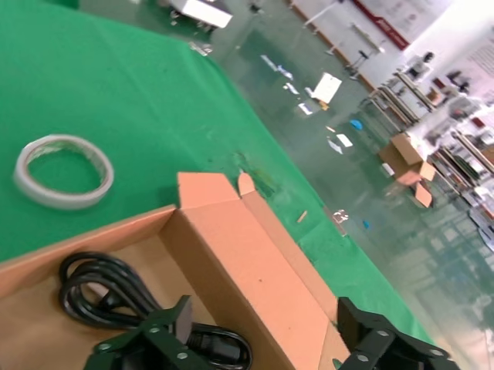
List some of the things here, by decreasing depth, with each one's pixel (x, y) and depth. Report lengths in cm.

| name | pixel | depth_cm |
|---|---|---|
| blue plastic piece | [356, 124] | 433.4 |
| small cardboard box | [408, 168] | 357.2 |
| white paper sheet | [346, 142] | 355.7 |
| white paper sheet | [329, 85] | 350.6 |
| open brown cardboard box | [242, 272] | 33.9 |
| white tape roll | [48, 197] | 28.7 |
| black coiled power cable | [127, 302] | 25.2 |

